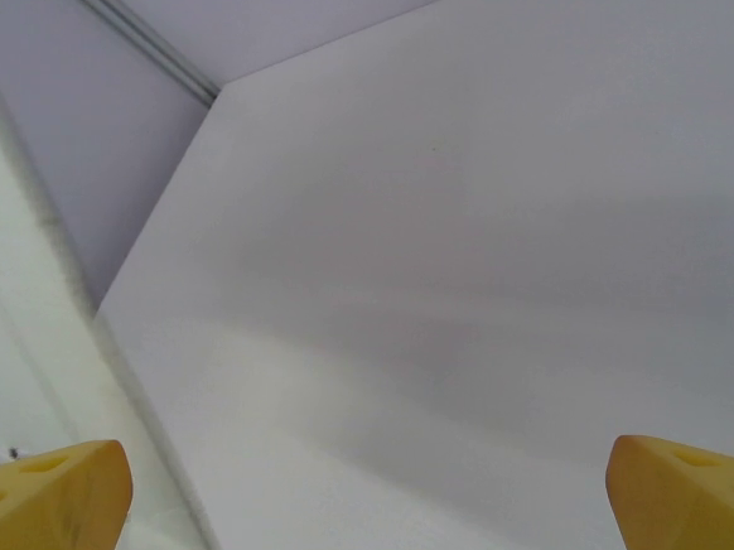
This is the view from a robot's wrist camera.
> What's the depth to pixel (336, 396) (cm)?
36.4
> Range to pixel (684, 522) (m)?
0.074
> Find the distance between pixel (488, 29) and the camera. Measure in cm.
45.8
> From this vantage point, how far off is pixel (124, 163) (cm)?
80.9
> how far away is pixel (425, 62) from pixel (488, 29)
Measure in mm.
69
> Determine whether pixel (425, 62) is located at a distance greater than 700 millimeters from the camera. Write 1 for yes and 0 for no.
0
